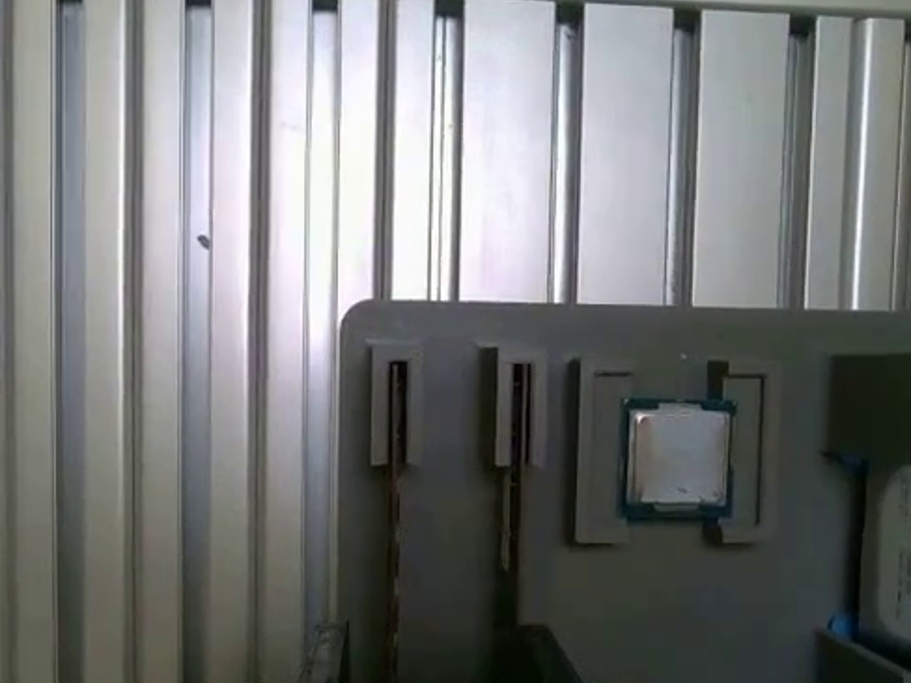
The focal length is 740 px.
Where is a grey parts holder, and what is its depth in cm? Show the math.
Pixel: (697, 614)
Edge pixels: (340, 546), (854, 555)
Size in the image = √((854 - 340)² + (555 - 546)²) = 514 px
True size ≈ 16.9 cm
Distance = focal length · true size / size in the image = 740 · 16.9 / 514 = 24.3 cm
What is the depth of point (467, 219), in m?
0.238
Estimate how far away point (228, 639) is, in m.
0.241
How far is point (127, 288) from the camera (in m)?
0.234
